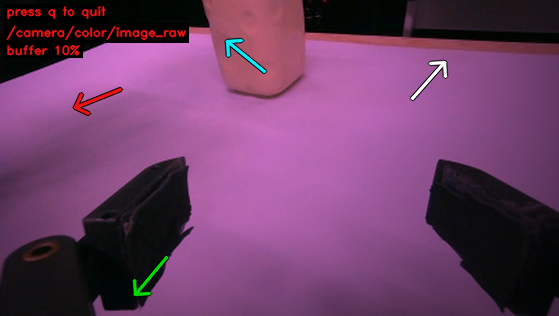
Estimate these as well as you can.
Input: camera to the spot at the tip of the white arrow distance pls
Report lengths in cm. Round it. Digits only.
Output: 34
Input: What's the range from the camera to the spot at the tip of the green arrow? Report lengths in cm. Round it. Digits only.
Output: 7
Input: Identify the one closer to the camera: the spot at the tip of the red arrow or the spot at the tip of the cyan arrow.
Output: spot at the tip of the cyan arrow
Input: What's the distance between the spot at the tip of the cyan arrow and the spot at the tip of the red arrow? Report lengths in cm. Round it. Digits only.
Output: 23
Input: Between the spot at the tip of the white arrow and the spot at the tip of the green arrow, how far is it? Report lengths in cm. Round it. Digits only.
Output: 38
